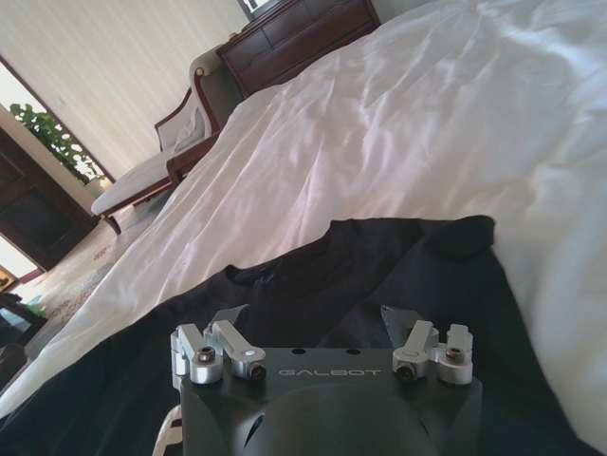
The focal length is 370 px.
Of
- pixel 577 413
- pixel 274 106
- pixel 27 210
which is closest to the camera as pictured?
pixel 577 413

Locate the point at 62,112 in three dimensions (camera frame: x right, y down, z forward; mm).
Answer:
(-2385, -1205, 3696)

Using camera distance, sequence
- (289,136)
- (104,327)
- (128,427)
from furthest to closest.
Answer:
(289,136), (104,327), (128,427)

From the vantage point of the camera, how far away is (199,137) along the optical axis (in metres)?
2.95

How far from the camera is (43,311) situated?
9.803 feet

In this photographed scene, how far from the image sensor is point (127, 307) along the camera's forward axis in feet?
1.92

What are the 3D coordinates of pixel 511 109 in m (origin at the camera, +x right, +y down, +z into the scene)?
(0.248, -0.142, 0.427)

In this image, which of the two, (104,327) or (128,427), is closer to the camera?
(128,427)

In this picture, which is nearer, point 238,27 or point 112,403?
point 112,403

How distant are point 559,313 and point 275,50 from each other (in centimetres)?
284.9

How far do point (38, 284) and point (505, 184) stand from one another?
451.5 cm

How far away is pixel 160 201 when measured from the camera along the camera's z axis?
144.69 inches

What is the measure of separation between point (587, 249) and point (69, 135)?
454.4 centimetres

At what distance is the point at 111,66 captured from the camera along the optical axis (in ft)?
11.04

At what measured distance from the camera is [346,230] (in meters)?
0.40

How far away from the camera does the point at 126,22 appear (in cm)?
313.4

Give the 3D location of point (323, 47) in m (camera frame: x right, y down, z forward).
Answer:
(0.180, -1.325, 2.635)

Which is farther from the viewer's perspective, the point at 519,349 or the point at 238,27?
the point at 238,27

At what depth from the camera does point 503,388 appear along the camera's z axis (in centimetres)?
20.3

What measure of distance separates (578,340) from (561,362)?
1.8 cm

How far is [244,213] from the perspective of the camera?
60.8cm

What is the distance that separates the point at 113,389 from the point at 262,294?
0.18 metres

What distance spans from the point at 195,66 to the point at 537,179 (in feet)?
8.85
